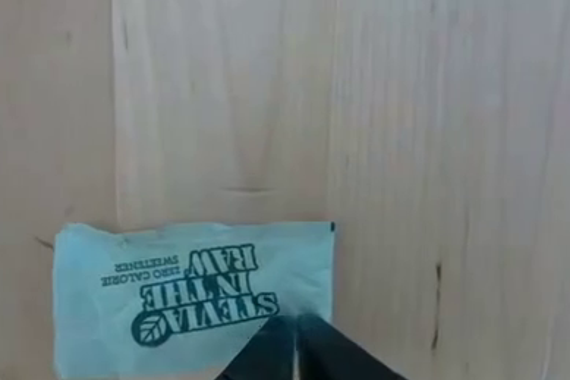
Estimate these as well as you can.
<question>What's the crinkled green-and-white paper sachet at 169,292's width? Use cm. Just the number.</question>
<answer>3.2</answer>
